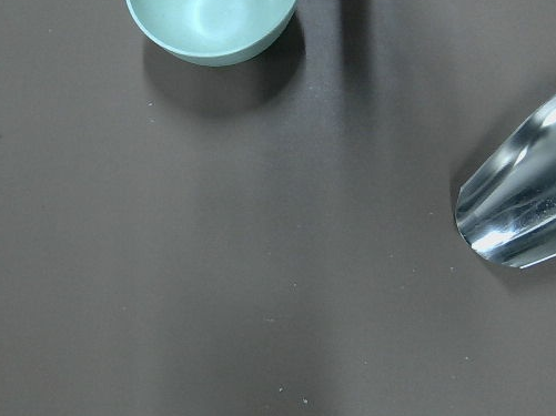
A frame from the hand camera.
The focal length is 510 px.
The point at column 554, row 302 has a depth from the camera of 36.1 cm.
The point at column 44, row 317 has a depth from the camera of 39.7 cm.
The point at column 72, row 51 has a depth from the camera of 43.9 cm.
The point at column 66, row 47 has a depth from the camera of 44.0 cm.
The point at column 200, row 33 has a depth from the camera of 41.8 cm.
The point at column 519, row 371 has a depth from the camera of 35.5 cm.
